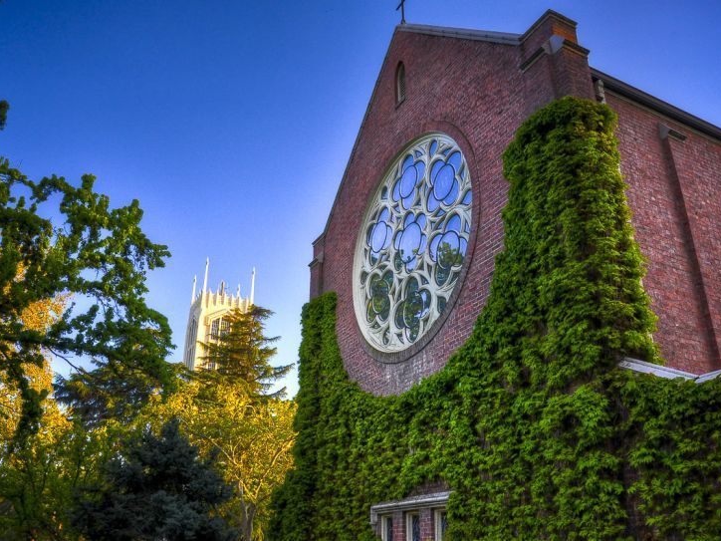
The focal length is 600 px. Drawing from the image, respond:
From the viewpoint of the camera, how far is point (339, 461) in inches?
543

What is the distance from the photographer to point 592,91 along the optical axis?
10.0m

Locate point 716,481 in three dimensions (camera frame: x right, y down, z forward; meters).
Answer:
(3.63, 2.15, 6.11)

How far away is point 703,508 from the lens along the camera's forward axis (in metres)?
6.15

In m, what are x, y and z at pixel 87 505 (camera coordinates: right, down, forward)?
(-5.45, 4.69, 12.09)

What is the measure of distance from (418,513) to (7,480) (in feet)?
38.3

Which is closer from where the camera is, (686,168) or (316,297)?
(686,168)

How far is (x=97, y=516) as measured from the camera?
39.0 ft

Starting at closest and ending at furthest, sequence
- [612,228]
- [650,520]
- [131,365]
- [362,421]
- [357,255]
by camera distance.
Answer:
1. [650,520]
2. [612,228]
3. [131,365]
4. [362,421]
5. [357,255]

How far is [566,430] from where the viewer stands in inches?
315

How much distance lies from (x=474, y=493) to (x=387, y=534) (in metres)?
3.08

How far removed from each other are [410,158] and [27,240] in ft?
27.7

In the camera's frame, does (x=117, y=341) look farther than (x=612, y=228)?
Yes

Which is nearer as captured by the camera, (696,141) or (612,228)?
(612,228)

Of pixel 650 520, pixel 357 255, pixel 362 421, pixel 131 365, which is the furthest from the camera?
pixel 357 255

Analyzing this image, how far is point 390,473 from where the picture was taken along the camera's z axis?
11.7 m

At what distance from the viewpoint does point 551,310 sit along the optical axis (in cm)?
869

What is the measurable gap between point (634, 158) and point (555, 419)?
543 cm

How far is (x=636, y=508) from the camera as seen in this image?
692cm

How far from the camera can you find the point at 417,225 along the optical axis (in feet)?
45.3

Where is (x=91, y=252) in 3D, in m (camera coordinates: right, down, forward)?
(-4.94, -0.33, 11.10)

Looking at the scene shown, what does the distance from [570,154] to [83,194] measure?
855 cm

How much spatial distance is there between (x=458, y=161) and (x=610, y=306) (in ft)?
18.9
